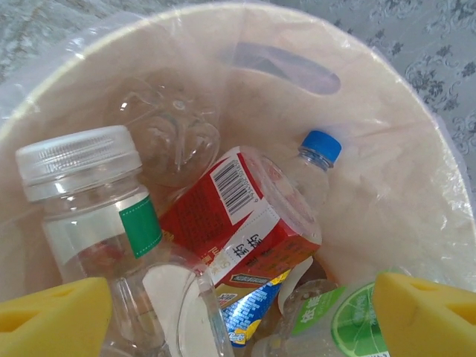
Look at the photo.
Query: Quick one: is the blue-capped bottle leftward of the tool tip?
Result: no
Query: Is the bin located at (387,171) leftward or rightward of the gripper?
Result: right
